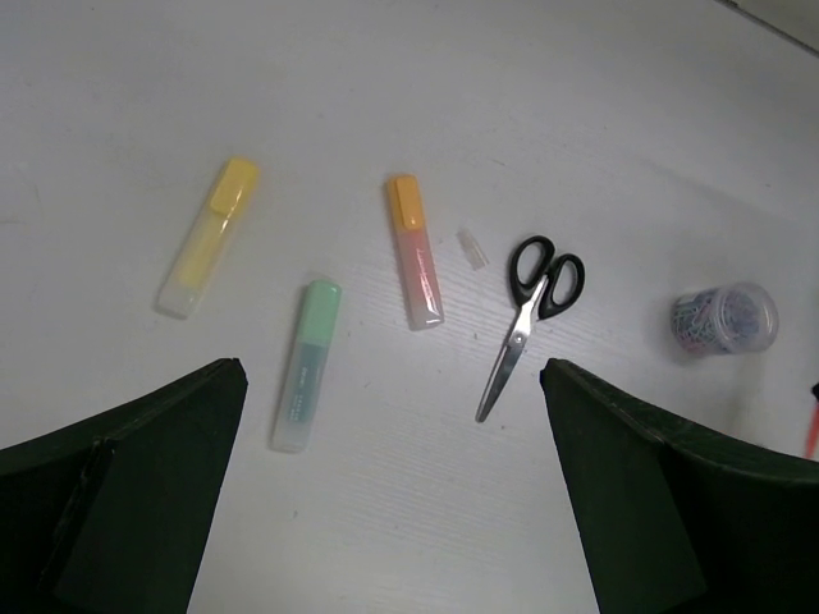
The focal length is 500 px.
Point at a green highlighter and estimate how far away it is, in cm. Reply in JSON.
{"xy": [323, 297], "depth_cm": 35.0}
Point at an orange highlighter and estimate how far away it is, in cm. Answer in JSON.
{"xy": [425, 310], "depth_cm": 37.4}
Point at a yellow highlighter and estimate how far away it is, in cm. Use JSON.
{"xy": [186, 284], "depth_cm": 33.6}
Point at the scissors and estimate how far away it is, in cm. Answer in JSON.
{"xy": [532, 293], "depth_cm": 40.2}
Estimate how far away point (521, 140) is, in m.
0.425
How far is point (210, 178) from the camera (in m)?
0.355
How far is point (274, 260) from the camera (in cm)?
35.8
